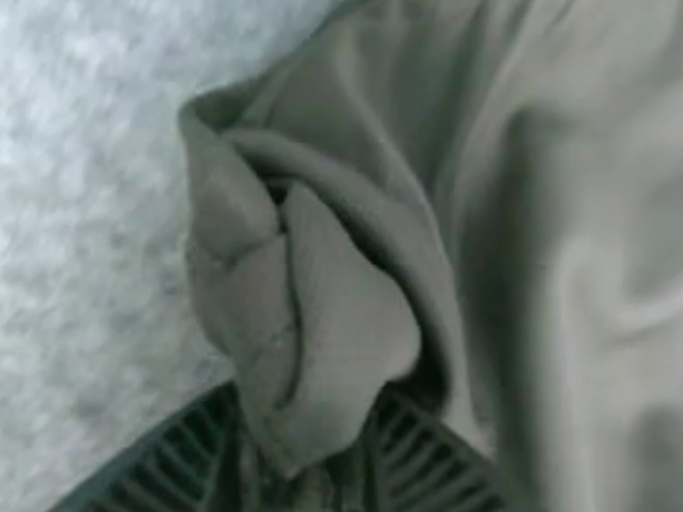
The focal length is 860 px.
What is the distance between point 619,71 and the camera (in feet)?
0.545

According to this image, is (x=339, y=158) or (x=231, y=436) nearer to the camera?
(x=231, y=436)

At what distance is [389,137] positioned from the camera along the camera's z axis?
15.7cm

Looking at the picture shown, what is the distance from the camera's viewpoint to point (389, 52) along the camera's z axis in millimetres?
162

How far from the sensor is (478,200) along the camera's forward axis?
6.37 inches

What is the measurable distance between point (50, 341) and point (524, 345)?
0.307 feet

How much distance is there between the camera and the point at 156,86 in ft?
0.602

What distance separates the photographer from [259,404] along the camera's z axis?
0.121m

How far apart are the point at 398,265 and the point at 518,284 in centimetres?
2.9

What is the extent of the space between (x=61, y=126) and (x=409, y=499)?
117mm

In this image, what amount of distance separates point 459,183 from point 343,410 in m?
0.057

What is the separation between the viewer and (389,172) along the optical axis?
15.0 centimetres

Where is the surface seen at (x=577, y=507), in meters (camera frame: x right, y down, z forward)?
(0.042, 0.045, 0.154)

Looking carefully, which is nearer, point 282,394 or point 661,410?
point 282,394

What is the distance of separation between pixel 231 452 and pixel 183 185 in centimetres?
8.2

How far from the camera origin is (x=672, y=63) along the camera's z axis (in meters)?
0.168

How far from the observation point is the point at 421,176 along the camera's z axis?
6.29 inches

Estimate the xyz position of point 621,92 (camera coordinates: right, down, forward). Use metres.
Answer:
(0.054, -0.032, 0.166)

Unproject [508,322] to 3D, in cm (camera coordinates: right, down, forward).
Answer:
(3.1, 1.2, 15.7)

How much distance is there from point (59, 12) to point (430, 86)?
0.081 meters
